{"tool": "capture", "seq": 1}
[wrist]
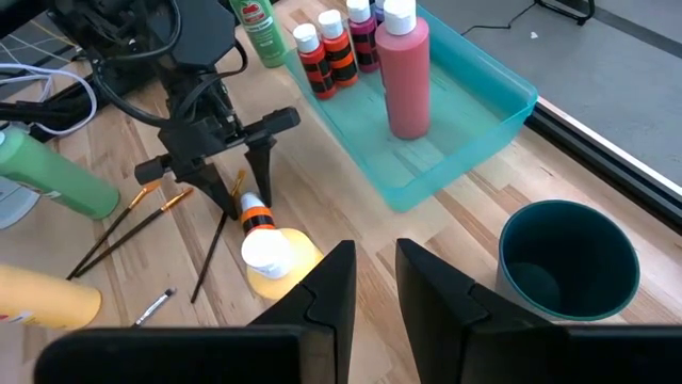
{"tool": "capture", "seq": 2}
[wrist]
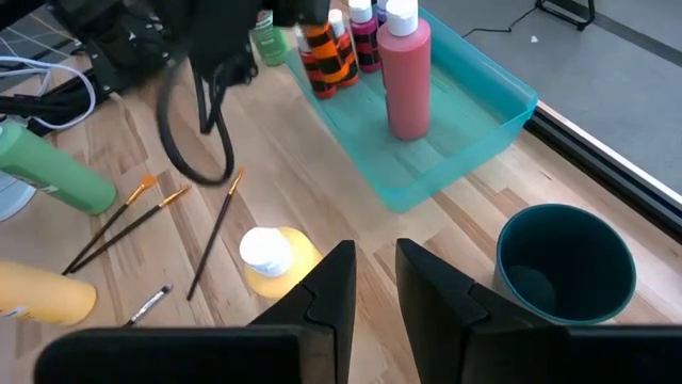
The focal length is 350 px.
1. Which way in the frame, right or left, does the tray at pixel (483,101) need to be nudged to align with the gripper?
Left
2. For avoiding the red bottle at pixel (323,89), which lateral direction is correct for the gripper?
Right
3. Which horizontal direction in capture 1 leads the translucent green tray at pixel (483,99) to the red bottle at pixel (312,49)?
Left
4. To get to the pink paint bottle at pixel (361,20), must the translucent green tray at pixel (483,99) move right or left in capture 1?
Left
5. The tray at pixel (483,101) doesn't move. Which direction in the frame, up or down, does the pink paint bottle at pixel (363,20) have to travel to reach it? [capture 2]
Down
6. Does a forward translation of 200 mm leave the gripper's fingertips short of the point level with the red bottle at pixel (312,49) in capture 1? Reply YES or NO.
YES
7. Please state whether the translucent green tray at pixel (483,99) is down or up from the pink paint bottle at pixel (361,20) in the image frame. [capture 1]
Down
